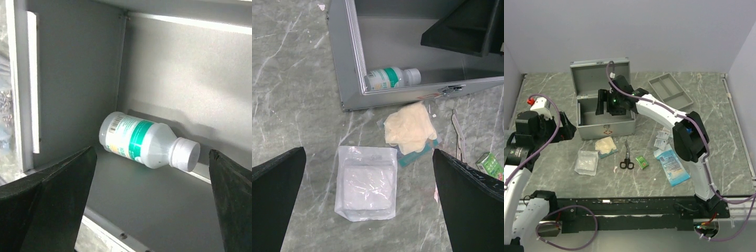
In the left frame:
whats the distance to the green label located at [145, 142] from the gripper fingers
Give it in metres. 0.060 metres
